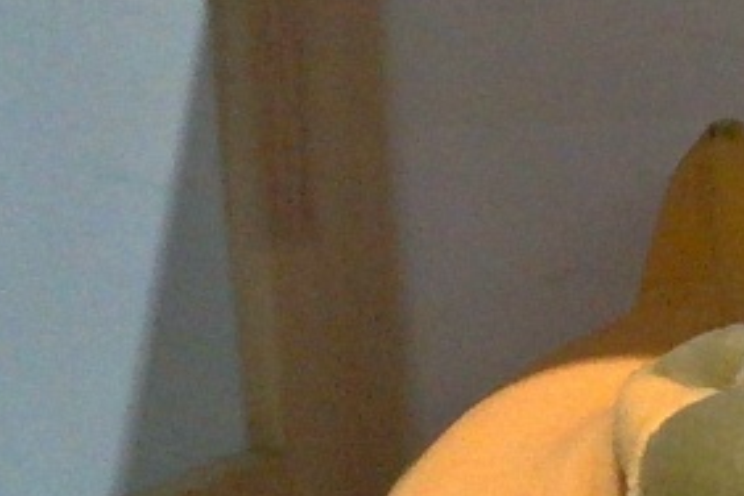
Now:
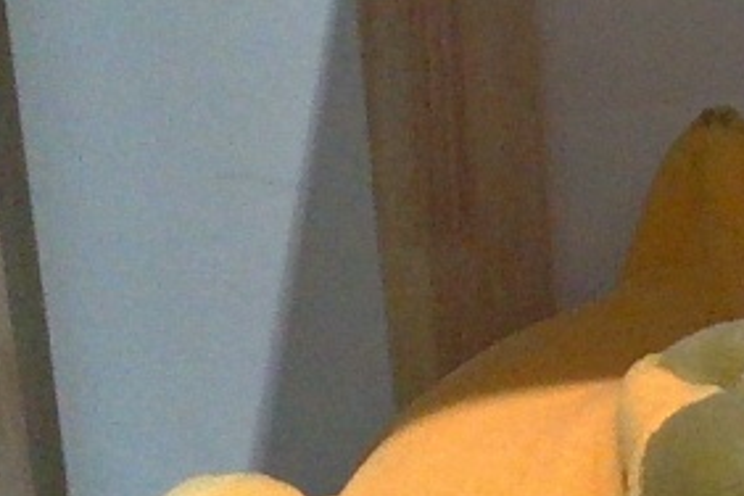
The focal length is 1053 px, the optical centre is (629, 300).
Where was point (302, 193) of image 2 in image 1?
[169, 191]
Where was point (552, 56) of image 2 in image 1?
[388, 80]
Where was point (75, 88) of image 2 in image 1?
out of view
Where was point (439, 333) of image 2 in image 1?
[280, 318]
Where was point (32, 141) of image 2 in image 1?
out of view
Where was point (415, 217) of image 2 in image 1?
[260, 219]
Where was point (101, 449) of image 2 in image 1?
out of view
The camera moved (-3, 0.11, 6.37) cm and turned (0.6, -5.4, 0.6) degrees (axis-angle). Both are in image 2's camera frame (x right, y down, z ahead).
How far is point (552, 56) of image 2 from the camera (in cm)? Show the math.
Match in image 1: (388, 80)
Lens distortion: small
Without the rotation = (388, 80) rotated by (-0.6, 5.4, -0.6) degrees = (489, 97)
Disparity in x = 489 - 552 = -63 px
Pixels from centre = 489 - 629 = -140 px
Depth = (focal length * move right - pixels from centre * move ahead) / disparity = (1053 * (-3) - (-140) * 6.37) / (-63) = (-3159 - (-891.8)) / (-63) = -2267.2 / (-63) = 36.0 cm
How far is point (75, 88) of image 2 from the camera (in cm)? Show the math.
Match in image 1: out of view, so can't triangulate
Depth ~ 48.6 cm
